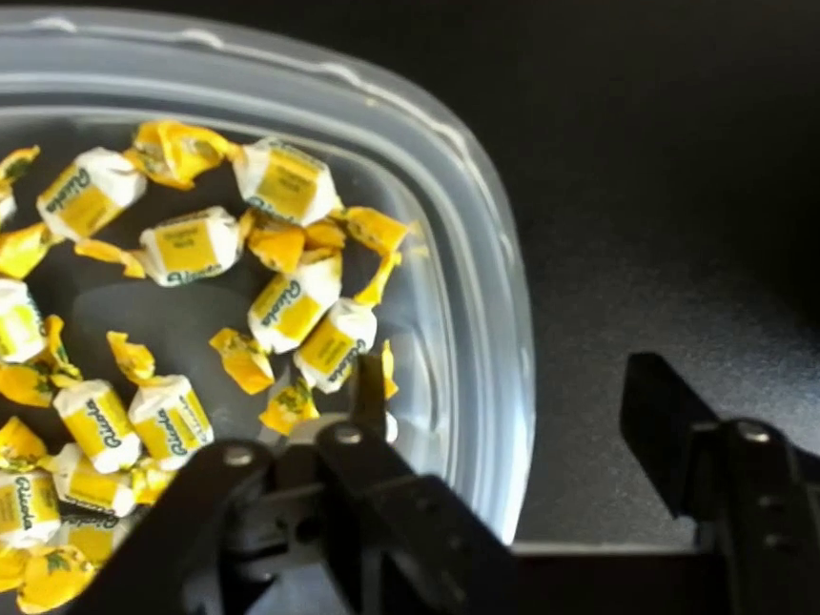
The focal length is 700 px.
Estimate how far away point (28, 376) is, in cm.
18.7
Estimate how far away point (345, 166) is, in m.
0.170
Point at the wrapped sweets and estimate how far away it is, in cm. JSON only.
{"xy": [133, 360], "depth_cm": 17.8}
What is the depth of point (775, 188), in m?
0.186
